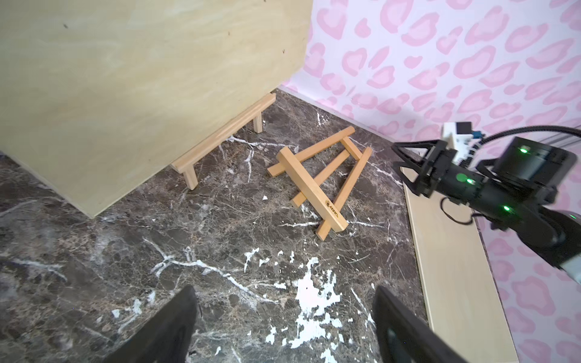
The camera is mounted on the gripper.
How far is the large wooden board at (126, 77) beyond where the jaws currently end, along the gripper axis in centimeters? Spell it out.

Fourteen centimetres.

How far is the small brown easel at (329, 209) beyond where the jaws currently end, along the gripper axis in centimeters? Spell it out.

Twenty-seven centimetres.

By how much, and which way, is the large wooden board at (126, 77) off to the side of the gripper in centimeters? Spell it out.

Left: fourteen centimetres.

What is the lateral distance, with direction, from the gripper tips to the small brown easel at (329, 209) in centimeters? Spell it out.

Right: nine centimetres.

